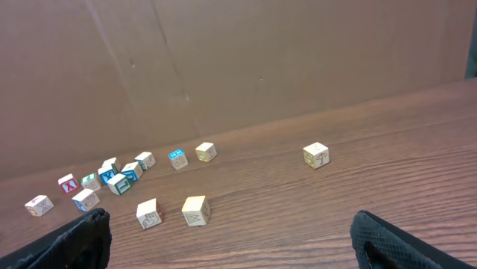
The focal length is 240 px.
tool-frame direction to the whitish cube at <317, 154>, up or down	down
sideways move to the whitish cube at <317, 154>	right 5.2 inches
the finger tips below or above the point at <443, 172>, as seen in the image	below
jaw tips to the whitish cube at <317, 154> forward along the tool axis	11.0 inches
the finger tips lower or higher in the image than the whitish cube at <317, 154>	lower
